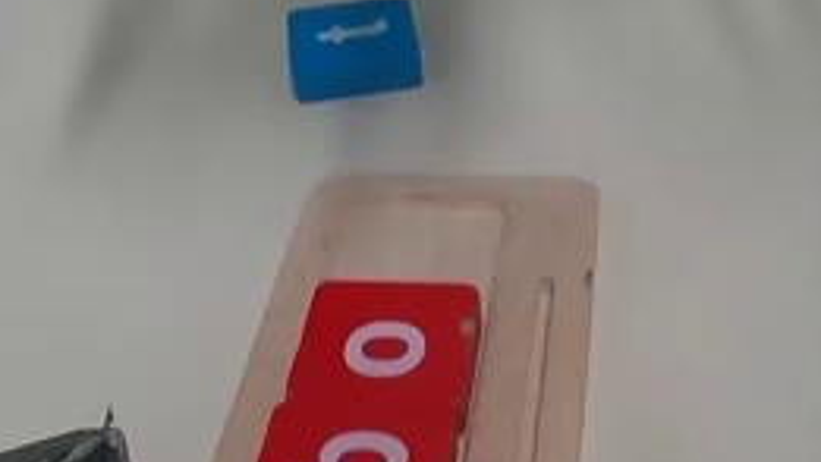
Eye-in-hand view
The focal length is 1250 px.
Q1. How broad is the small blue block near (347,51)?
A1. about 29 millimeters

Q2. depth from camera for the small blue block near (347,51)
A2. about 288 millimeters

